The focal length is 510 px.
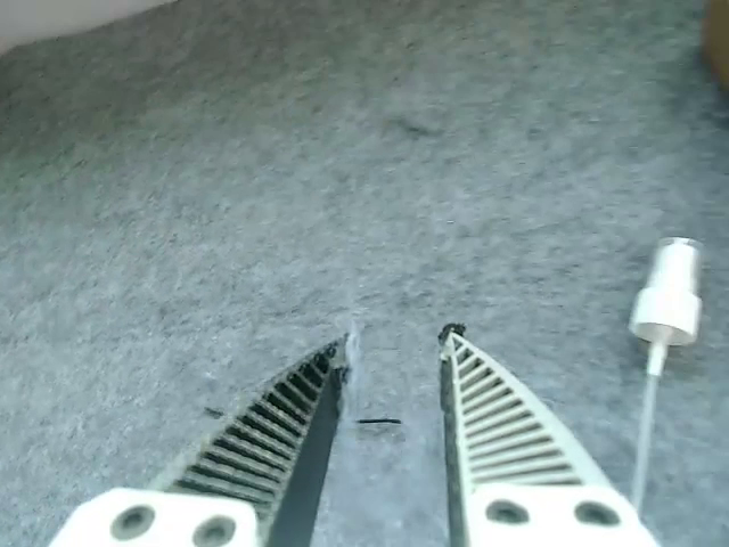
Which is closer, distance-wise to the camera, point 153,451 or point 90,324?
point 153,451

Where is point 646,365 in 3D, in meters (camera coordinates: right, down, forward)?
(0.117, 0.039, 0.214)

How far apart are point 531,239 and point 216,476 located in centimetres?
20.2

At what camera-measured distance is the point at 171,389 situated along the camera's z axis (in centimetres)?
29.2

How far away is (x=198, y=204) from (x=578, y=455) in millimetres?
301

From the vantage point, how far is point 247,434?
9.7cm

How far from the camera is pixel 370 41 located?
0.35 m

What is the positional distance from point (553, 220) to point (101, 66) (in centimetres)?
40.3

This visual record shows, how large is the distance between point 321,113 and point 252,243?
97 mm

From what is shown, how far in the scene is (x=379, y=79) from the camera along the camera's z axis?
0.33 meters

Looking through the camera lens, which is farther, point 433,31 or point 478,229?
point 433,31

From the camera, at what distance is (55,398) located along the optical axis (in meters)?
0.32

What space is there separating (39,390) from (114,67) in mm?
272

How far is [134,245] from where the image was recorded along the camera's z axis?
13.60 inches

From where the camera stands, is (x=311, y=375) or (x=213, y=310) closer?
(x=311, y=375)

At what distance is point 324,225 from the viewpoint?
11.80 inches

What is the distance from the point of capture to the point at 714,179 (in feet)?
0.76

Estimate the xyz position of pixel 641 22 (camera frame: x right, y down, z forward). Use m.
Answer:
(0.152, -0.136, 0.281)

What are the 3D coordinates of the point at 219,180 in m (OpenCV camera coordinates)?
(-0.096, -0.061, 0.343)

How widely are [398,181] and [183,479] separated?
230mm

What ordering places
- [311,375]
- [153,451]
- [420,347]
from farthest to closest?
[153,451] → [420,347] → [311,375]

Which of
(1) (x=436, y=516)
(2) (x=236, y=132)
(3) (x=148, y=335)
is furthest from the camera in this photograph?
(2) (x=236, y=132)

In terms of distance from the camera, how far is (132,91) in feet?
1.36
